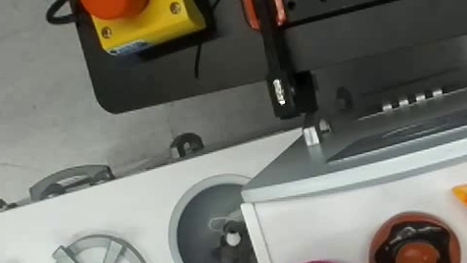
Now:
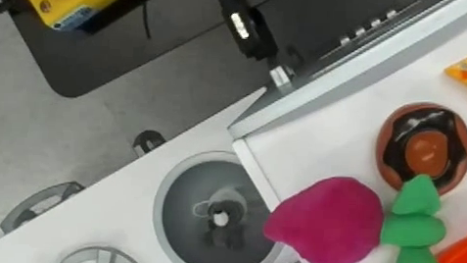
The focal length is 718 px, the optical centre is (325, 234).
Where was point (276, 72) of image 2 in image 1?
[309, 131]
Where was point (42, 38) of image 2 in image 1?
[99, 54]
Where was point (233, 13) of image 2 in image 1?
[276, 79]
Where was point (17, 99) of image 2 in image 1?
[78, 67]
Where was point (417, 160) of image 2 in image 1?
out of view
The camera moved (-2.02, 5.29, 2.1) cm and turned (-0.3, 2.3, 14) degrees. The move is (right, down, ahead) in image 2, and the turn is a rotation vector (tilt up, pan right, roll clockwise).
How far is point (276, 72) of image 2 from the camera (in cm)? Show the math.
Same point in image 1: (309, 131)
Lens distortion: small
With the camera's turn undone = (309, 131) rotated by (0.3, -2.3, -14) degrees = (255, 137)
Parallax in y = 137 − 72 = 65 px
Pixels from centre = 137 − 234 = -97 px
Depth = (focal length × move down − pixels from centre × move ahead) / parallax = (718 × 5.29 − (-97) × 2.1) / 65 = (3798.22 − (-203.7)) / 65 = 4001.92 / 65 = 61.6 cm
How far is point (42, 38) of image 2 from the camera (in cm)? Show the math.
Same point in image 1: (99, 54)
Lens distortion: small
With the camera's turn undone = (99, 54) rotated by (0.3, -2.3, -14) degrees = (29, 112)
Parallax in y = 112 − 38 = 74 px
Pixels from centre = 112 − 234 = -122 px
Depth = (focal length × move down − pixels from centre × move ahead) / parallax = (718 × 5.29 − (-122) × 2.1) / 74 = (3798.22 − (-256.2)) / 74 = 4054.42 / 74 = 54.8 cm
